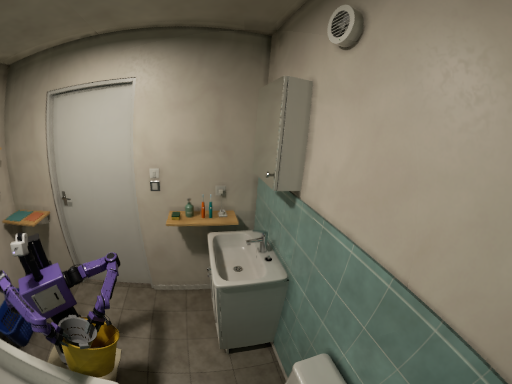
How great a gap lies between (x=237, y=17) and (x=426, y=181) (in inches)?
58.93

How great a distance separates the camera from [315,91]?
0.86 meters

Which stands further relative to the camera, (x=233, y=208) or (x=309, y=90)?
(x=233, y=208)

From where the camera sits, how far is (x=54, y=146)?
121.3 cm

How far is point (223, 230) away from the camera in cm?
183.3

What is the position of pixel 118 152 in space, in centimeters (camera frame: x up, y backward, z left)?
(33.1, -144.0, 115.1)

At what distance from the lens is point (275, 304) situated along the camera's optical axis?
3.857ft

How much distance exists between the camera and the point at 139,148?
1418 mm

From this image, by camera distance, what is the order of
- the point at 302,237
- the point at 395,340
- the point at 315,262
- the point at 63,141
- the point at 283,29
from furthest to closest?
the point at 63,141
the point at 283,29
the point at 302,237
the point at 315,262
the point at 395,340

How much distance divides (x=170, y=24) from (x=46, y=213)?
6.621 feet

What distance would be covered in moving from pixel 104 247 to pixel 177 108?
60.58 inches

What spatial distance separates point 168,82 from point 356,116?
1.35m

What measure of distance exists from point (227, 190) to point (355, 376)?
60.99 inches

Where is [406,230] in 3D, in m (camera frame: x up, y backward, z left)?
(-0.103, -0.442, -0.401)

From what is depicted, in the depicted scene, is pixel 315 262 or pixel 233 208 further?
pixel 233 208

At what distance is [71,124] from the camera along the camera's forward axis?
122.0 centimetres

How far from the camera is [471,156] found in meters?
0.26

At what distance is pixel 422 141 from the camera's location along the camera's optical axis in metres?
0.39

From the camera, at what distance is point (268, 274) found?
1.14m

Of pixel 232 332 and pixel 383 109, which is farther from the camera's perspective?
pixel 232 332

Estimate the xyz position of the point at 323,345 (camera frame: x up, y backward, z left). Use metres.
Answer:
(-0.707, -0.731, -0.311)

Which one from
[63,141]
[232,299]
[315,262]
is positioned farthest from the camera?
[63,141]

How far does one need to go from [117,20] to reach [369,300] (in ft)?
6.94
